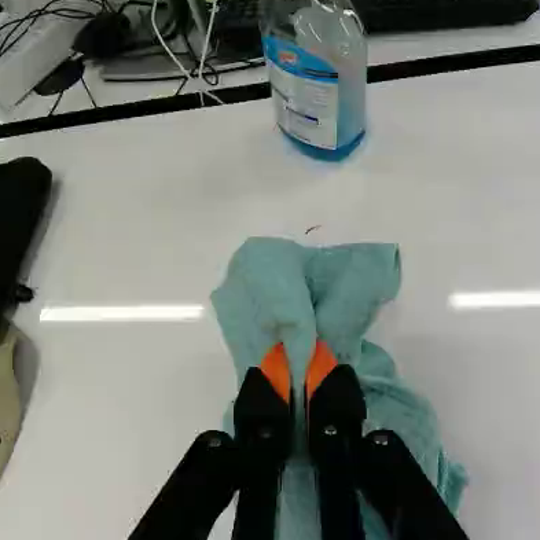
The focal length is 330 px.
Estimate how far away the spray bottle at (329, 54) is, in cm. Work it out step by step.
Real size ≈ 9.8 cm
Endpoints: (265, 60), (366, 51)
Apparent size = √((366 − 265)² + (60 − 51)²) = 101 px
Distance from the camera = focal length × real size / apparent size = 330 × 9.8 / 101 = 32.0 cm
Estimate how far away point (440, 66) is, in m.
0.43
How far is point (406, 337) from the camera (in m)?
0.29
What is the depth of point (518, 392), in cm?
26.0
